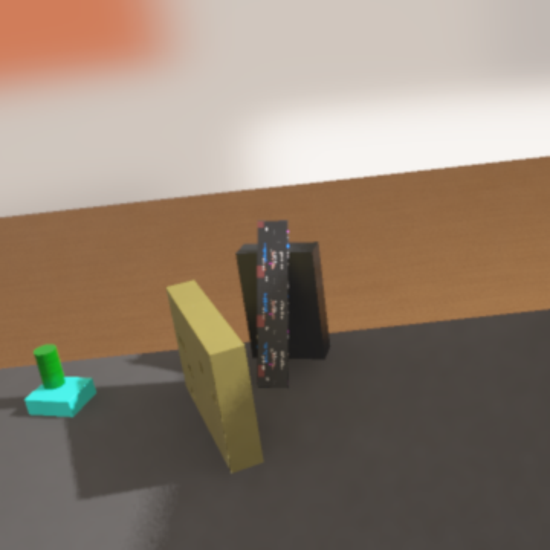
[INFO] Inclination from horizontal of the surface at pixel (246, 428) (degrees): 90
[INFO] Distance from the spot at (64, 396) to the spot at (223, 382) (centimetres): 29.9
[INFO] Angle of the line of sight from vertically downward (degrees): 68
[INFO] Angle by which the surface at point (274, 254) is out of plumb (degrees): 25
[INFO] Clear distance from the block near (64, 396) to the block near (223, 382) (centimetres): 12.5
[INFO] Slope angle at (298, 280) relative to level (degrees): 90
